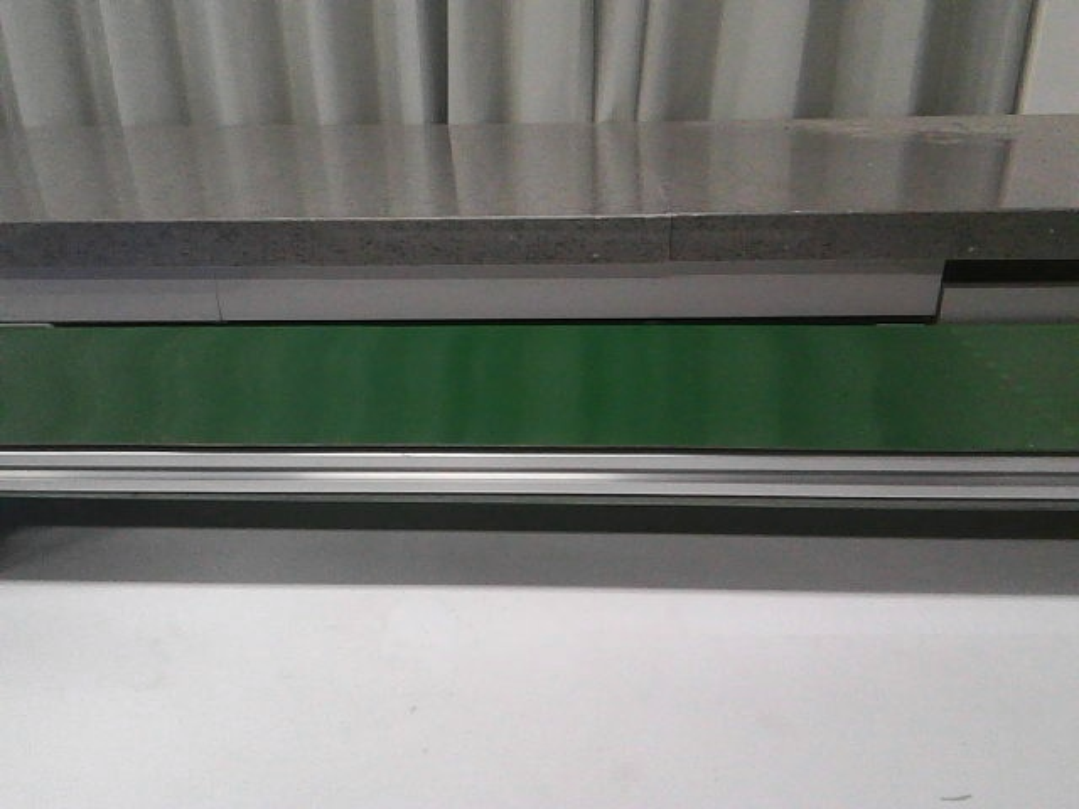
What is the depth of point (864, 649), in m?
0.337
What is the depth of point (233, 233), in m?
0.661
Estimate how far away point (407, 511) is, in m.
0.437
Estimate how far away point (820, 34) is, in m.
1.201
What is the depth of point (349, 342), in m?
0.467
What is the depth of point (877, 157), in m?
1.237
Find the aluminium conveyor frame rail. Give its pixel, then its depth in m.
(24, 474), 0.376 m
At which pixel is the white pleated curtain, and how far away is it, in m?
(66, 64), 1.261 m
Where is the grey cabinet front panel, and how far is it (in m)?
(1042, 292), 0.671 m
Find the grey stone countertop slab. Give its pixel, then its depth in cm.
(343, 196), 131.3 cm
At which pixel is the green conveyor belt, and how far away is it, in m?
(747, 388), 0.404 m
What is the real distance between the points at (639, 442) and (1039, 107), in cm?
114.1
